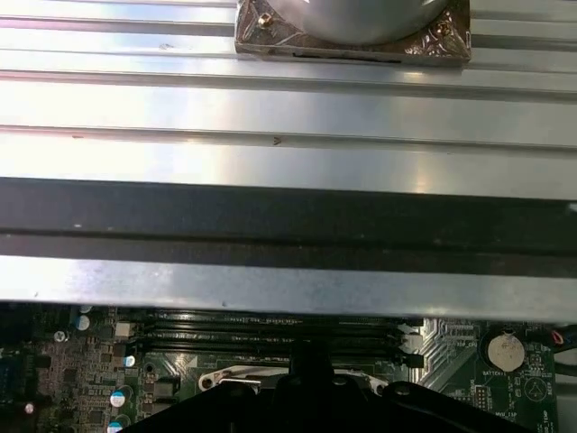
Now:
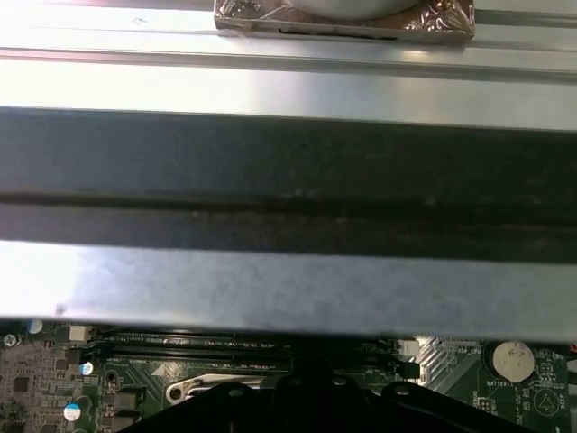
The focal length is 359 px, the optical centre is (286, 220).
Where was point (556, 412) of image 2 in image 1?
[544, 398]
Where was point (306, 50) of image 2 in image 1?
[317, 73]
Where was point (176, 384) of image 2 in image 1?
[207, 375]
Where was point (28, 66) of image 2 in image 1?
[65, 88]
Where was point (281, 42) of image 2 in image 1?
[295, 65]
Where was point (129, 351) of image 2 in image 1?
[165, 345]
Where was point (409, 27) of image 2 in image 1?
[412, 52]
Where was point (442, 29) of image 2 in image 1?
[441, 53]
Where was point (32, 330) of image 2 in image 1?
[80, 327]
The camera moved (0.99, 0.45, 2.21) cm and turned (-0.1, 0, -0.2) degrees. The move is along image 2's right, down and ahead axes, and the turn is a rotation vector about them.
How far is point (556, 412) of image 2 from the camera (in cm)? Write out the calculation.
Match in image 1: (544, 398)
Lens distortion: small
Corrected for the turn = (544, 398) rotated by (0.1, 0, 0.2) degrees = (543, 398)
Parallax in y = 398 - 412 = -14 px
Pixels from centre = 398 - 220 = 178 px
Depth = (focal length × move down - pixels from centre × move ahead) / parallax = (359 × 0.45 - 178 × 2.21) / (-14) = (161.55 - 393.38) / (-14) = -231.83 / (-14) = 16.6 cm
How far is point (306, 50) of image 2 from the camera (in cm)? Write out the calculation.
Match in image 1: (317, 73)
Lens distortion: small
Corrected for the turn = (317, 73) rotated by (0.1, 0, 0.2) degrees = (318, 72)
Parallax in y = 72 - 50 = 22 px
Pixels from centre = 72 - 220 = -148 px
Depth = (focal length × move down - pixels from centre × move ahead) / parallax = (359 × 0.45 - (-148) × 2.21) / 22 = (161.55 - (-327.08)) / 22 = 488.63 / 22 = 22.2 cm
